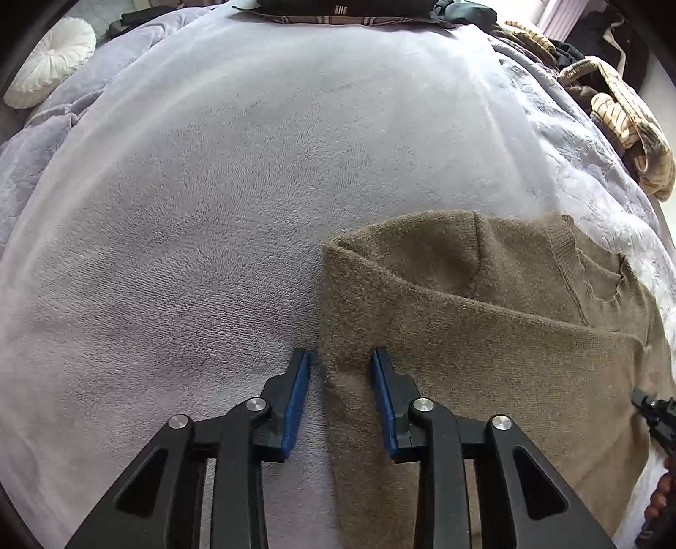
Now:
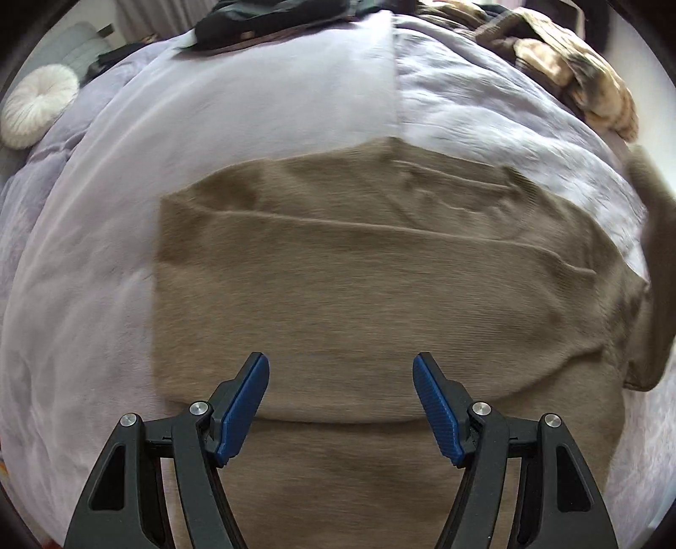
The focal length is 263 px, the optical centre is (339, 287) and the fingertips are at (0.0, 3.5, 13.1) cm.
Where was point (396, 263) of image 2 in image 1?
[578, 362]
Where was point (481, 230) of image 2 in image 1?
[609, 321]
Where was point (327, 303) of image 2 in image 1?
[538, 408]
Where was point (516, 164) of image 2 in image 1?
[622, 250]
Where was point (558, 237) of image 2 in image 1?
[641, 324]
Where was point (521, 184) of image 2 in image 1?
[627, 274]
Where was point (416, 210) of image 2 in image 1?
[584, 305]
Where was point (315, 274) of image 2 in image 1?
[531, 379]
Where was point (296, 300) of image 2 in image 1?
[516, 409]
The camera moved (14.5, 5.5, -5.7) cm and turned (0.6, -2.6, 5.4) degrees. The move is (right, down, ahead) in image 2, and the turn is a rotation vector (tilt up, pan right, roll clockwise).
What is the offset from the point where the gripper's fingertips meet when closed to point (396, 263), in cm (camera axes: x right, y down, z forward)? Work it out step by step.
Same point in image 1: (578, 362)
Lens distortion: too large to triangulate
Depth ≈ 17.2 cm
Right of the camera = (x − centre x) × depth / focal length = (396 − 339) × 17.2 / 263 = 3.7 cm
Down from the camera = (y − centre y) × depth / focal length = (263 − 287) × 17.2 / 263 = -1.6 cm
From the fingertips = (right, down, depth) − fingertips = (3.7, -1.6, 17.2) − (0.0, 3.5, 13.1) = (3.7, -5.1, 4.1) cm
Would closing now pinch that exact spot? no
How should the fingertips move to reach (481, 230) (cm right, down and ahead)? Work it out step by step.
Same point in image 1: (609, 321)
Lens distortion: too large to triangulate
Depth ≈ 18.4 cm
Right of the camera ≈ 11.3 cm
Down from the camera ≈ -4.6 cm
From the fingertips = (right, down, depth) − fingertips = (11.3, -4.6, 18.4) − (0.0, 3.5, 13.1) = (11.3, -8.1, 5.3) cm
Would closing now pinch that exact spot? no
